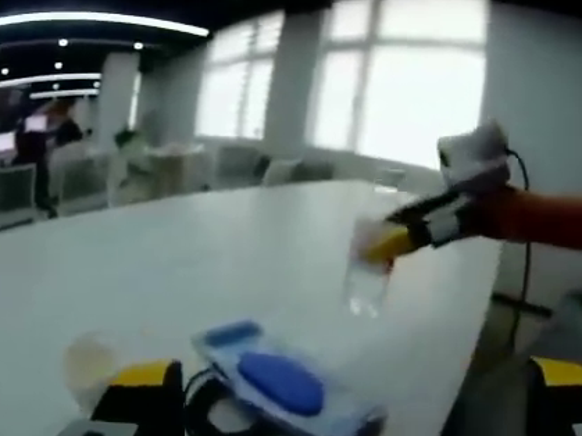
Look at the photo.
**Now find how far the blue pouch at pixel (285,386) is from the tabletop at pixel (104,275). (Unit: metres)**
0.5 meters

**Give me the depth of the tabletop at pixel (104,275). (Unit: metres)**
0.5 meters

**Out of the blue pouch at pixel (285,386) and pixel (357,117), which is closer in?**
The blue pouch at pixel (285,386)

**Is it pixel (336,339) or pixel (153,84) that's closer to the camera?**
Pixel (336,339)

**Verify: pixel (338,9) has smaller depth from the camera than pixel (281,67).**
Yes

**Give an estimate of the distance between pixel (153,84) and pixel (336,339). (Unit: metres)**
6.9 meters

